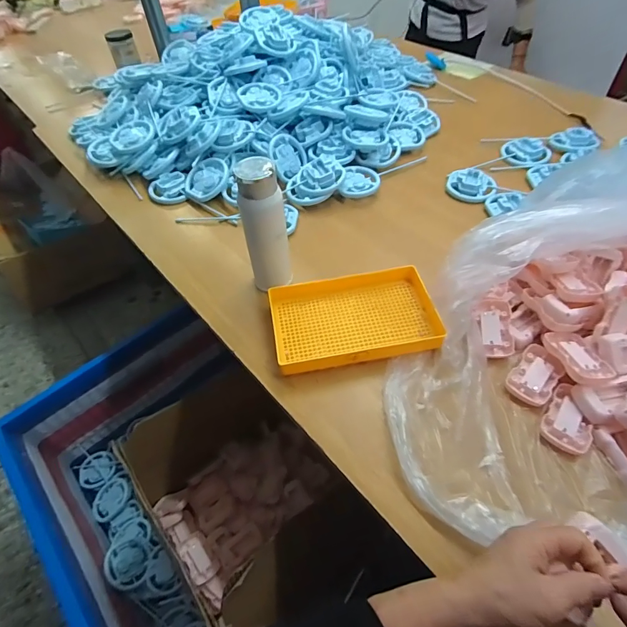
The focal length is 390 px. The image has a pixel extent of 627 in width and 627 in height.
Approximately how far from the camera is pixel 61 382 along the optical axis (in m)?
1.02

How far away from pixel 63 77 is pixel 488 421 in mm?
1708

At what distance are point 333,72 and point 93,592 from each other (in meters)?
1.31

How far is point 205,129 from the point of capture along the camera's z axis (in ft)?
2.80

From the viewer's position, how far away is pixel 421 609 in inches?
12.33

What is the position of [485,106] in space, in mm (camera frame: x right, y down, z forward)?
(510, -613, 1150)

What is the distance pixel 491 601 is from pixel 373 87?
110.3cm

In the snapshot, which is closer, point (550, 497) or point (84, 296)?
point (550, 497)

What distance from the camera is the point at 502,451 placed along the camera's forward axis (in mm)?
488

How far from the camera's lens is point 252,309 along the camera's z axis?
0.65 meters

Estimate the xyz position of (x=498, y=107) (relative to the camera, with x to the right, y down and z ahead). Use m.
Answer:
(0.542, -0.604, 1.140)

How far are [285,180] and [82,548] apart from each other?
91.6 centimetres

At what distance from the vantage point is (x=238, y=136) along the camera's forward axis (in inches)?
33.85

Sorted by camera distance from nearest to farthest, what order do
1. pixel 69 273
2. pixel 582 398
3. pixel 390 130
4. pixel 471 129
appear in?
pixel 582 398 < pixel 390 130 < pixel 471 129 < pixel 69 273

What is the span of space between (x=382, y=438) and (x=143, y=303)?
5.896 feet

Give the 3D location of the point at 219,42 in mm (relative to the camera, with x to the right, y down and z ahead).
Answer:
(-251, -726, 1038)

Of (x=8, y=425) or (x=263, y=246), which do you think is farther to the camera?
(x=8, y=425)

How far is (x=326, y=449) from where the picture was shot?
0.49 metres

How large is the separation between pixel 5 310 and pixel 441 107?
1.95m

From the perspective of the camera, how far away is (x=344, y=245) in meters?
0.76

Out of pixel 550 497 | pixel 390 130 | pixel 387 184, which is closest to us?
pixel 550 497

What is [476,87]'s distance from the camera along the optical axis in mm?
1223
